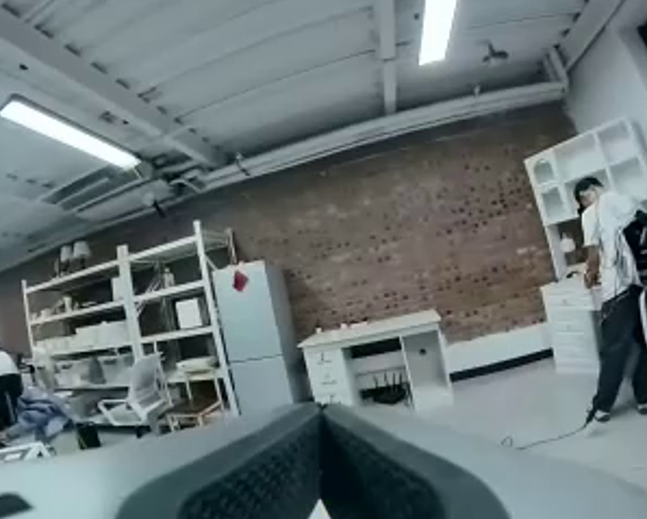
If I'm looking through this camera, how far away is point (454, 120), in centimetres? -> ~315.6 cm.
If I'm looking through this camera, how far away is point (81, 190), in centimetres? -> ~316.2 cm.
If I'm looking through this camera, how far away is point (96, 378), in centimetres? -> ~318.5 cm.
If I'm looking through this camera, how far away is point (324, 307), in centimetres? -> ~340.2 cm.
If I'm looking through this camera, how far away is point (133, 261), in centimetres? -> ~329.2 cm.
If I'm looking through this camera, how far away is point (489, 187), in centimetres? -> ~311.9 cm.
